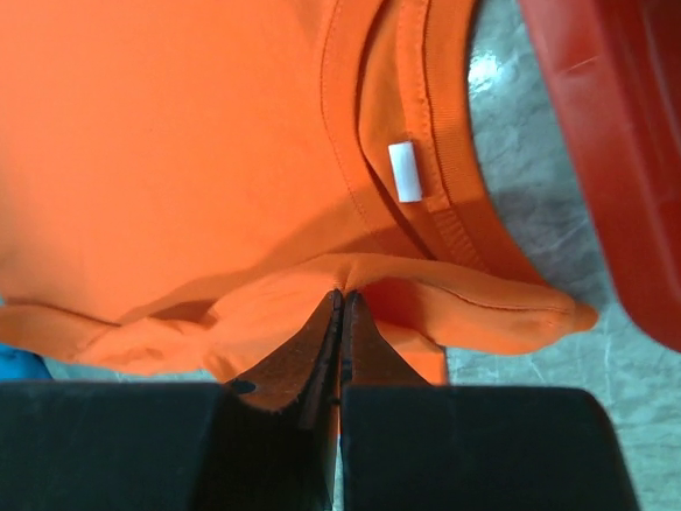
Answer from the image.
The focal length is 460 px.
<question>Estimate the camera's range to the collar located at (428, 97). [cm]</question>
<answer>18.7 centimeters</answer>
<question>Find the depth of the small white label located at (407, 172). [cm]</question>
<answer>20.2 centimeters</answer>
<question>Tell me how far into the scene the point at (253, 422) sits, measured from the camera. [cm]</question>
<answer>4.3 centimeters</answer>
